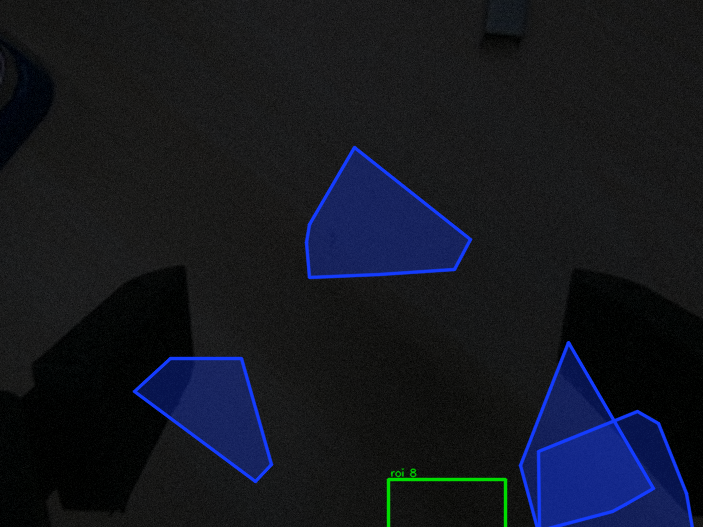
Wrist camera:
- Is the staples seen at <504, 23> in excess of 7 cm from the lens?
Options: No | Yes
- Yes
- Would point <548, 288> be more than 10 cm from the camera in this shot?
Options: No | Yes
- Yes
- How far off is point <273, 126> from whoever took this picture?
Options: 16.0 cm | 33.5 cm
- 16.0 cm
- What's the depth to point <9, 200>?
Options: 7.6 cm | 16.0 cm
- 16.0 cm
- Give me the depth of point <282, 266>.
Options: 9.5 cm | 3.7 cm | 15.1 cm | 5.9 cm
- 15.1 cm
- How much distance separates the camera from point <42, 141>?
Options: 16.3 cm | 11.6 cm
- 16.3 cm
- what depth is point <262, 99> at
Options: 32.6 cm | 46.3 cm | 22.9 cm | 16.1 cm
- 16.1 cm
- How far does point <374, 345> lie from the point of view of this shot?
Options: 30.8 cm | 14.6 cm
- 14.6 cm
